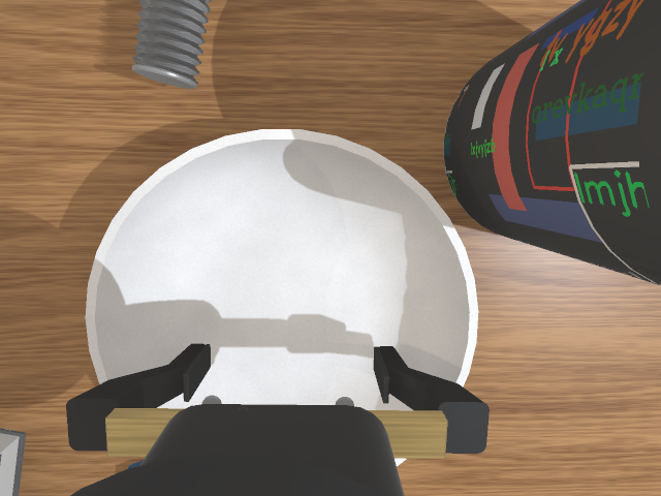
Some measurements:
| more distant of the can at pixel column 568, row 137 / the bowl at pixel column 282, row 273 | The bowl |
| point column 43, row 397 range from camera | 0.169 metres |
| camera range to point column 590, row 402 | 0.179 metres |
